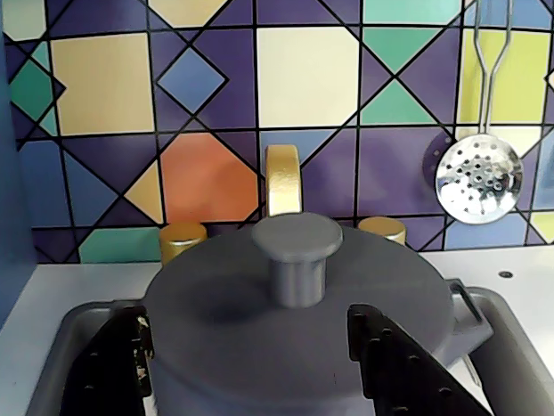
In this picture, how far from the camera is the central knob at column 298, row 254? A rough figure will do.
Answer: Approximately 15 centimetres
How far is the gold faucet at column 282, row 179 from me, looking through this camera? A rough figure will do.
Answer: Approximately 26 centimetres
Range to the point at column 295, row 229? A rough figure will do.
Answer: Approximately 16 centimetres
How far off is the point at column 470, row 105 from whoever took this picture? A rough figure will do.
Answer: Approximately 31 centimetres
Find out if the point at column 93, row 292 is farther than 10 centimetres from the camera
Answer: Yes
